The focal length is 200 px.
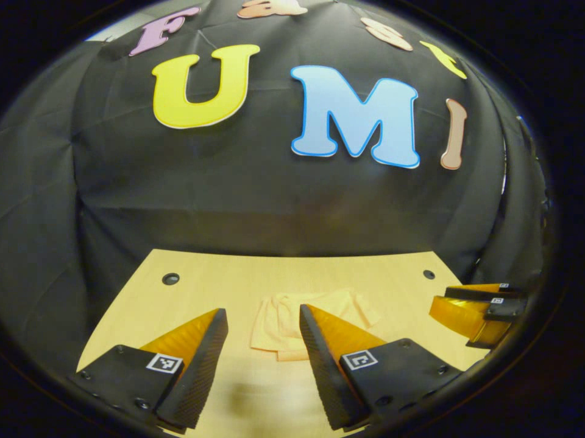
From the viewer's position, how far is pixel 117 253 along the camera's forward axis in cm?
60.5

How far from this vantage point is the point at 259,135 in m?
0.496

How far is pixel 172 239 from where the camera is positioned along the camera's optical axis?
59.6 cm

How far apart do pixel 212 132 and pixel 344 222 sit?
509 millimetres

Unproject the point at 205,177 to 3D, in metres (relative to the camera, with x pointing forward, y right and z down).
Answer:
(0.520, -0.251, -0.140)

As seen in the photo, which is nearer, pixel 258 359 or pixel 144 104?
pixel 258 359

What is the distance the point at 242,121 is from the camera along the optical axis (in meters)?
0.476

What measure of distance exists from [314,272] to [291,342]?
288mm

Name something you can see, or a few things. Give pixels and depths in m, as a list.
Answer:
- shirt (279,323): 0.397 m
- table (212,283): 0.502 m

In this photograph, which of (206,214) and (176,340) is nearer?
(176,340)

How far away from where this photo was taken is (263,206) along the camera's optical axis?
56.9cm

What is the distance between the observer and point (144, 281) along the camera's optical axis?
442 mm

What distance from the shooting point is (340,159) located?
522 mm

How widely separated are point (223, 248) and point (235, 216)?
14.5 centimetres

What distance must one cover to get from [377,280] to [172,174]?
0.747 metres

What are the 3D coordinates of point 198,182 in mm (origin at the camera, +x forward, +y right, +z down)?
(521, -274, -127)

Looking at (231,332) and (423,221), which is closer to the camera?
(231,332)

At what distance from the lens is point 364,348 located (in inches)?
3.10
